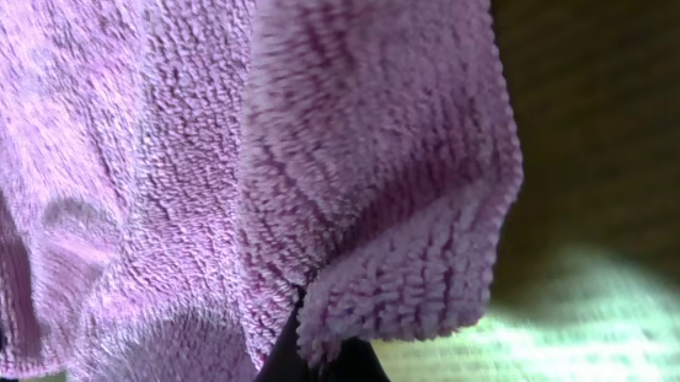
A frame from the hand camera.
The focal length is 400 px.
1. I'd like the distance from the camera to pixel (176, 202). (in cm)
12.5
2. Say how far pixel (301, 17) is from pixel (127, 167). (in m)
0.092
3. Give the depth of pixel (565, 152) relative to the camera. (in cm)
7.1
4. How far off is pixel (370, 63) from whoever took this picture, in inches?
3.2
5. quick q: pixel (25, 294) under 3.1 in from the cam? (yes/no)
no
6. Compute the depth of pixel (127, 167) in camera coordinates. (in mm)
137
